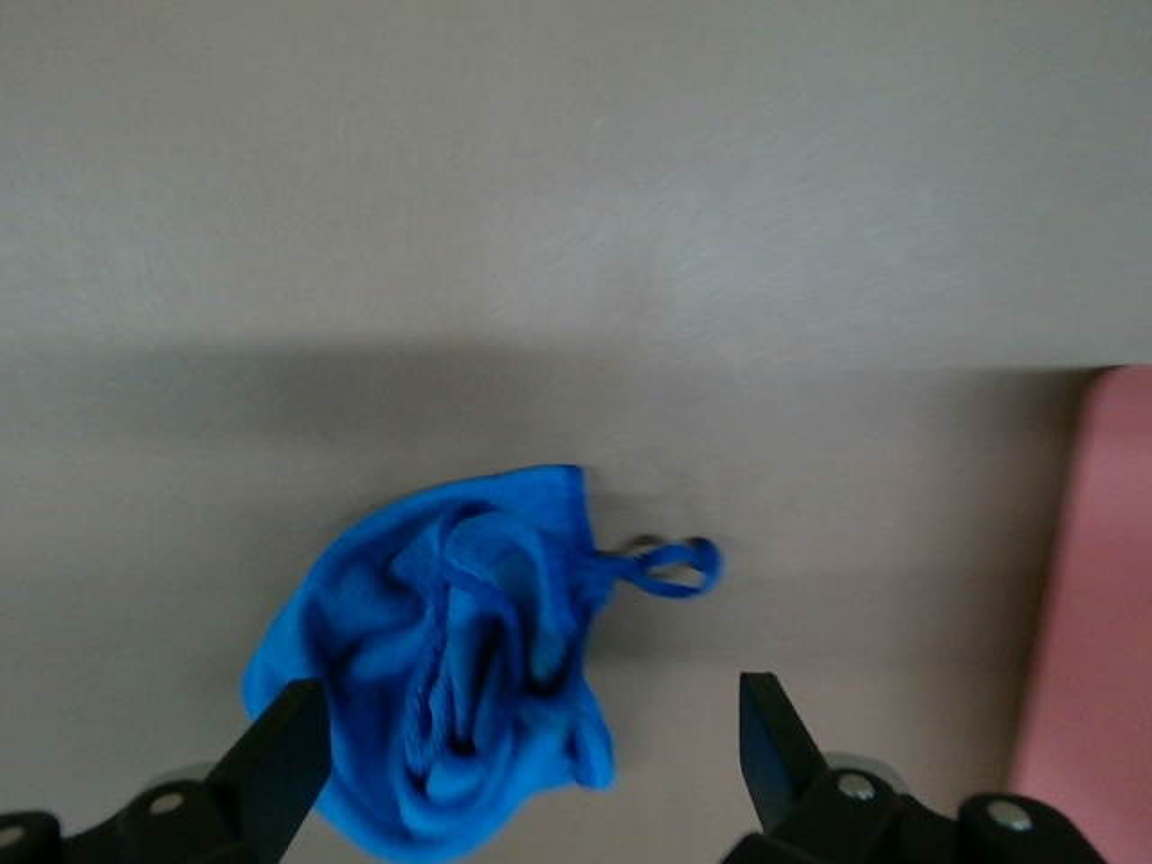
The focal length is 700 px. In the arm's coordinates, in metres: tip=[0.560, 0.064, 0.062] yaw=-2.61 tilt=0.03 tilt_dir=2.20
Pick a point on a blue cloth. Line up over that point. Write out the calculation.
Blue cloth: at (441, 620)
Spot straight below the gripper: (540, 631)
Gap right in the picture ≈ -0.027 m
Gap up in the picture ≈ 0.005 m
Picture right, in the arm's axes = (cos(yaw), sin(yaw)) = (cos(-2.61), sin(-2.61)) = (-0.862, -0.507)
Picture up, in the arm's axes = (-sin(yaw), cos(yaw)) = (0.507, -0.862)
Move = gap right × picture right + gap up × picture up = -0.027 × (-0.862, -0.507) + 0.005 × (0.507, -0.862) = (0.026, 0.009) m
New position = tip + move = (0.560, 0.064) + (0.026, 0.009) = (0.586, 0.073) m
Length of the move = √(0.026² + 0.009²) = 0.028 m
Lined up before moving (within 0.02 m)? 0.028 ≥ 0.02, so no
